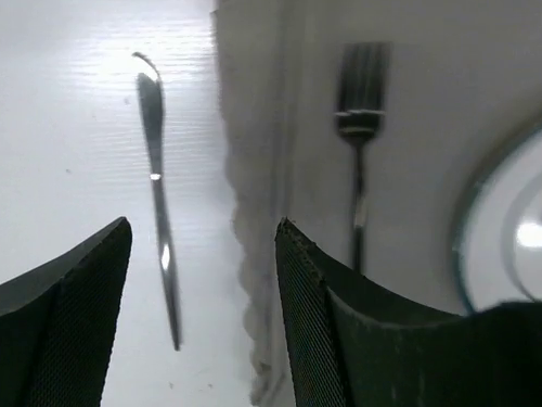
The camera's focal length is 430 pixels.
lateral correction for the fork seen at <365, 59>: 9 cm right.
distance from camera to the plate seen at <511, 232>: 26 cm.
the plate seen at <511, 232> lateral displacement: 19 cm right.
